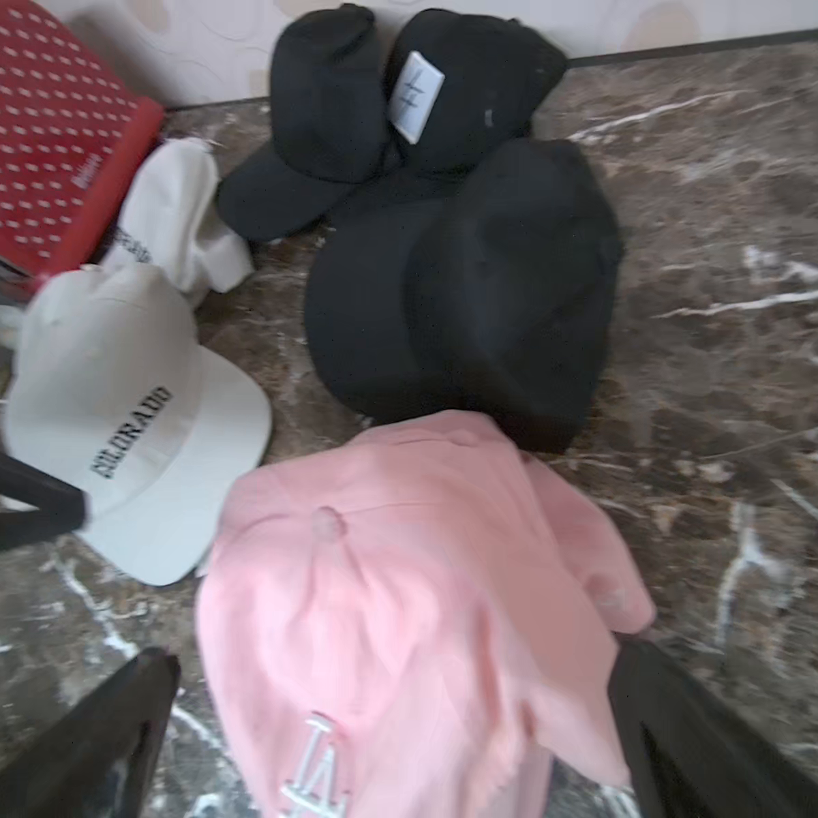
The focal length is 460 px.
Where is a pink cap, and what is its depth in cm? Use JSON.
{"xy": [419, 589], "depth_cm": 19.0}
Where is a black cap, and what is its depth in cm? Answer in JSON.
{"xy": [460, 294], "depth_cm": 25.6}
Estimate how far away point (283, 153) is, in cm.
42.5
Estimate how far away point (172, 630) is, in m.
0.343
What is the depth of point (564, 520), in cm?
24.5
